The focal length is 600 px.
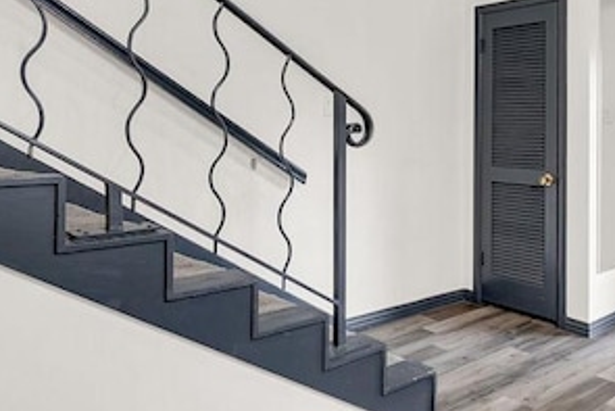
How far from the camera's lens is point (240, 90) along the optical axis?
311 cm

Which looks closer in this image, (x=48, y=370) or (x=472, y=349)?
(x=48, y=370)

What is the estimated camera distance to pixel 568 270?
3.50 meters

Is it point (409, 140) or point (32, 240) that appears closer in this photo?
point (32, 240)

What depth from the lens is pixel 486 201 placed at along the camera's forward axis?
3981 millimetres

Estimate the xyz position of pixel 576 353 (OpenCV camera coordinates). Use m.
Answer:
(1.47, 0.80, 3.20)

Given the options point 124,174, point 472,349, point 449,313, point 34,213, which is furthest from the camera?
point 449,313

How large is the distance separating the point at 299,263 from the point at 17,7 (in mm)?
1779

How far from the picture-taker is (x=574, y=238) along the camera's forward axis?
3.45 meters

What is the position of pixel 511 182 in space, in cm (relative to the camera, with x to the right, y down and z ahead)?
(134, -15, 379)

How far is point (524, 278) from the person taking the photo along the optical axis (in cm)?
378

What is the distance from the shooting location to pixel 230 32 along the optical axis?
3038 millimetres

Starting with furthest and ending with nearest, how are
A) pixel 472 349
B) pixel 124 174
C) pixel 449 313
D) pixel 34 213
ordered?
pixel 449 313 → pixel 472 349 → pixel 124 174 → pixel 34 213

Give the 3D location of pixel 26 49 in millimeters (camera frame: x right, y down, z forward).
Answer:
(-1088, -636, 2565)

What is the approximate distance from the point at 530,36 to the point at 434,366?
2.06 metres

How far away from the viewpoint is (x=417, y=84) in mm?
3807

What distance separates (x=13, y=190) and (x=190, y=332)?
0.64 meters

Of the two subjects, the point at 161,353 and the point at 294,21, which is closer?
the point at 161,353

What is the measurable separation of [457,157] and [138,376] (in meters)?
2.78

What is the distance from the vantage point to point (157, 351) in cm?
191

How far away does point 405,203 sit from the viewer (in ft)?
12.6

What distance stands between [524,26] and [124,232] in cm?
284

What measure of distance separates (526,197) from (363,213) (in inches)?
41.5
